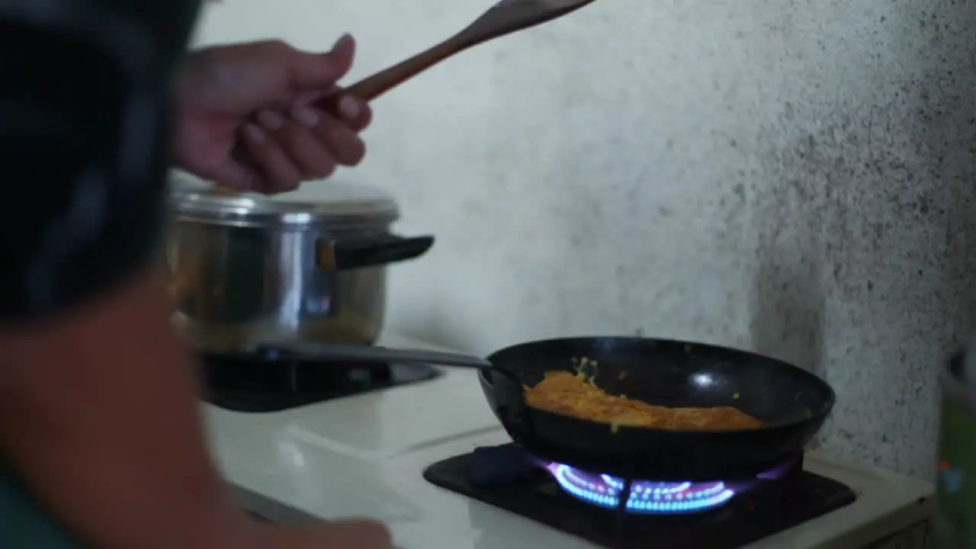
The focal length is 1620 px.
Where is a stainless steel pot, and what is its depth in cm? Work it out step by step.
Location: (283, 267)
Endpoints: (168, 273), (429, 247)
Apparent size = sqrt((429 - 168)**2 + (273 - 247)**2) = 262 px
Physical size ~ 24.4 cm
Depth = focal length * physical size / apparent size = 1620 * 24.4 / 262 = 150.9 cm
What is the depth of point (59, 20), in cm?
76.5
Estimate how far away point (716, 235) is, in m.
1.474
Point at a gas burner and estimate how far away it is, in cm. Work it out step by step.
Location: (652, 490)
Endpoints: (560, 486), (781, 476)
Apparent size = sqrt((781 - 560)**2 + (486 - 476)**2) = 221 px
Physical size ~ 16.3 cm
Depth = focal length * physical size / apparent size = 1620 * 16.3 / 221 = 119.5 cm
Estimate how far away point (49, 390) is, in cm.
78.5
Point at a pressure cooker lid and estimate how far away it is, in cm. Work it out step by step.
Location: (285, 207)
Endpoints: (171, 205), (398, 209)
Apparent size = sqrt((398 - 171)**2 + (209 - 205)**2) = 227 px
Physical size ~ 21.1 cm
Depth = focal length * physical size / apparent size = 1620 * 21.1 / 227 = 150.6 cm
